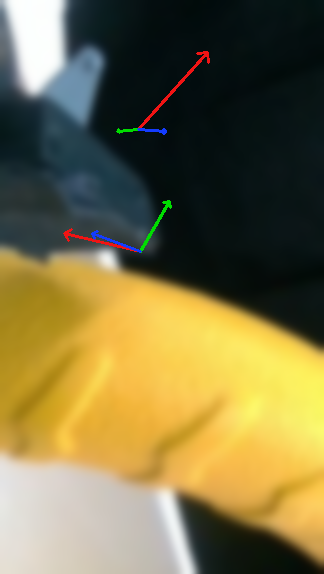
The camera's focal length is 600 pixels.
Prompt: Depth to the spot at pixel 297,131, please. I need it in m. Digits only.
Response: 1.15

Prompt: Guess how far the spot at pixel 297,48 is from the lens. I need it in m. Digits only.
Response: 1.13

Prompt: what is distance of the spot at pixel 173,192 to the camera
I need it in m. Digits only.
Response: 1.29

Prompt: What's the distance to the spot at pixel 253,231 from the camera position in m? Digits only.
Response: 1.24

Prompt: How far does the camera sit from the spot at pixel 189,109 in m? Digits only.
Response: 1.24

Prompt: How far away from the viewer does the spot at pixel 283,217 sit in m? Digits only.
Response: 1.20

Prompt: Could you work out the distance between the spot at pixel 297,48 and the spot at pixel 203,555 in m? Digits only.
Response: 1.10

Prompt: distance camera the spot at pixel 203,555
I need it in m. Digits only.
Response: 1.38

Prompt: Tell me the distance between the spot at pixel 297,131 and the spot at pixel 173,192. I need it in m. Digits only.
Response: 0.28

